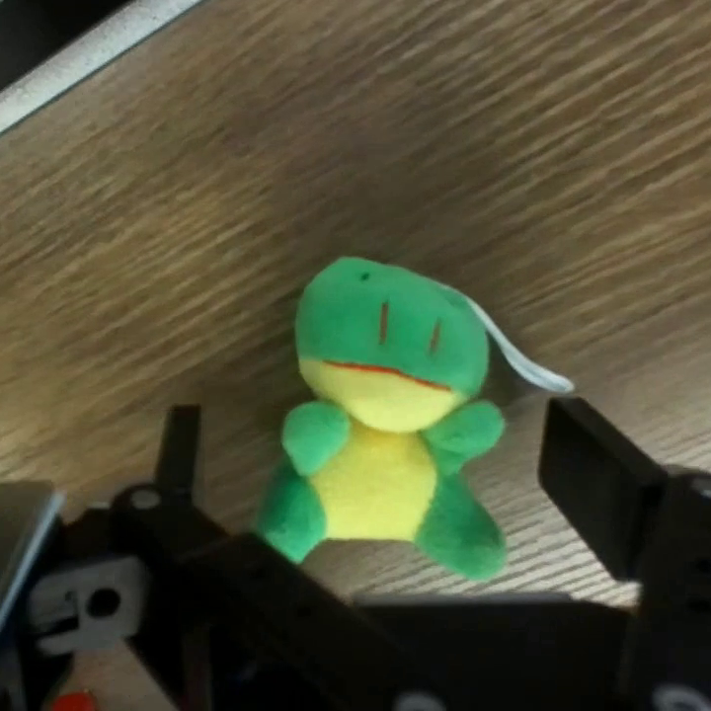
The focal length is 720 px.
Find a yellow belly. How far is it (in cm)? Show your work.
Pixel: (377, 480)
Edge pixels: (309, 479), (435, 481)
Size in pixels = √((435 - 309)² + (481 - 479)²) = 126 px
Actual size ≈ 2.7 cm
Distance from the camera = focal length × actual size / size in pixels = 720 × 2.7 / 126 = 15.4 cm
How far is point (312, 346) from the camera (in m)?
0.151
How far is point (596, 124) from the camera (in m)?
0.149
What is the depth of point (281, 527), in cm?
14.8
